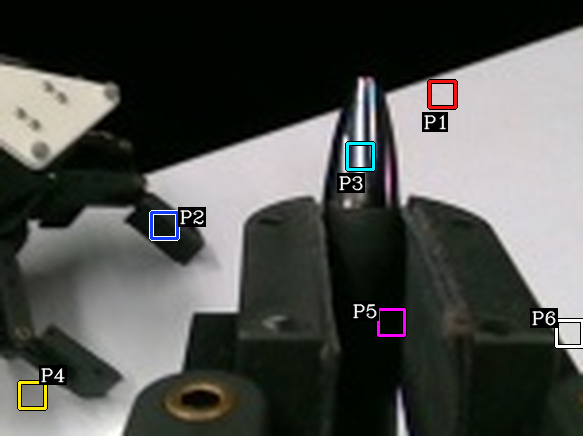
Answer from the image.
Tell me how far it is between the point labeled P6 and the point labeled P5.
Just about 28.5 centimeters.
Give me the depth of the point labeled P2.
Approximately 42.9 centimeters.
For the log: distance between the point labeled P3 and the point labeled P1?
Looks like 42.4 centimeters.
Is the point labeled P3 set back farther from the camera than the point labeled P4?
no
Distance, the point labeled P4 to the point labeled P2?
It's about 10.5 centimeters.
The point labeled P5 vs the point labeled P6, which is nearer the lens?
The point labeled P5 is the nearer one.
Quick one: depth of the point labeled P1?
That's 52.4 centimeters.
